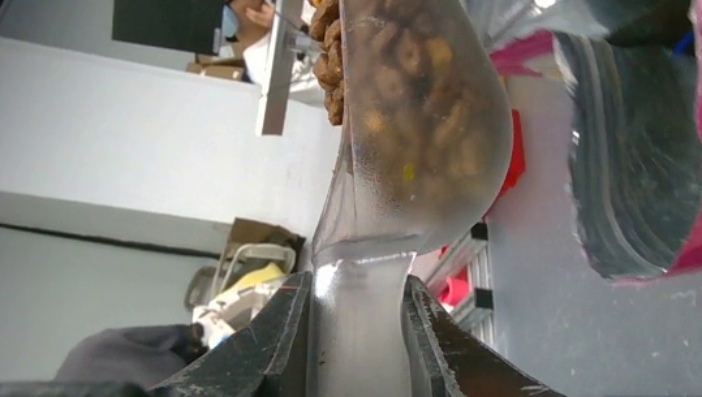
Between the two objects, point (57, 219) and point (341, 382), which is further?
point (57, 219)

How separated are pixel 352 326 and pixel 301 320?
16 millimetres

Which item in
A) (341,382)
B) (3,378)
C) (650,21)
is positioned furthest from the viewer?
(3,378)

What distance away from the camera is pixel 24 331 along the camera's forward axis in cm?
255.3

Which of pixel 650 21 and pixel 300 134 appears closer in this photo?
pixel 650 21

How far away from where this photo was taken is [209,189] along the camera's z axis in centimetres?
276.7

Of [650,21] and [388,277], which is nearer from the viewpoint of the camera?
[388,277]

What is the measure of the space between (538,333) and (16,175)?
260.8 centimetres

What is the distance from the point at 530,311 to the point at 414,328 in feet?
2.056

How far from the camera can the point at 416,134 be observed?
0.116m

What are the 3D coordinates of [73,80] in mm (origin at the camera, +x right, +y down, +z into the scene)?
(-1392, -593, 2865)

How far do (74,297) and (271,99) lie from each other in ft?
6.208

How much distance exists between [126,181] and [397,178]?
2.789m

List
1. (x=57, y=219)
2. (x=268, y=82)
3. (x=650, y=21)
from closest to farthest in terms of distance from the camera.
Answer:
(x=650, y=21)
(x=268, y=82)
(x=57, y=219)

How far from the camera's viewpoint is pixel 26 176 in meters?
2.590

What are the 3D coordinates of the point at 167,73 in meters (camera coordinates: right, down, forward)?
(-0.969, -0.658, 3.015)

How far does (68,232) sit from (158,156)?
0.586 meters

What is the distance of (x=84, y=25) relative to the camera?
10.389 feet

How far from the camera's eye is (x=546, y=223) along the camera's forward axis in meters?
0.677

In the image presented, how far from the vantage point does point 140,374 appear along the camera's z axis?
956 millimetres

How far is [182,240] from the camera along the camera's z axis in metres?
2.844

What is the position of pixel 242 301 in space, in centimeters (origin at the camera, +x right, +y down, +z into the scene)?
(-22.2, 21.2, 116.3)

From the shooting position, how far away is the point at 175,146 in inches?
111.60
